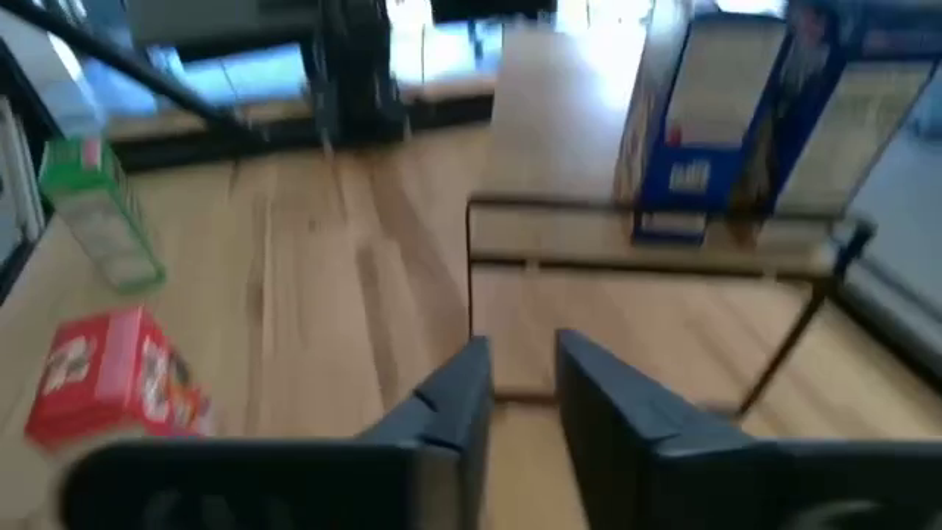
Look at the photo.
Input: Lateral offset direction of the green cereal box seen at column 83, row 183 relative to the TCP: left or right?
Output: left
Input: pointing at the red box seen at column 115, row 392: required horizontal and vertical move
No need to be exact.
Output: 186 millimeters left / 80 millimeters down
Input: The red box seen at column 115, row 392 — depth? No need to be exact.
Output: 227 millimeters
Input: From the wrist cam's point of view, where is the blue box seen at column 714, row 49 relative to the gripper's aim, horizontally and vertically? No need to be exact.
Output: 89 millimeters right / 71 millimeters up
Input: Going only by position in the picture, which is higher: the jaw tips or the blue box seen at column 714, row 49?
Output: the blue box seen at column 714, row 49
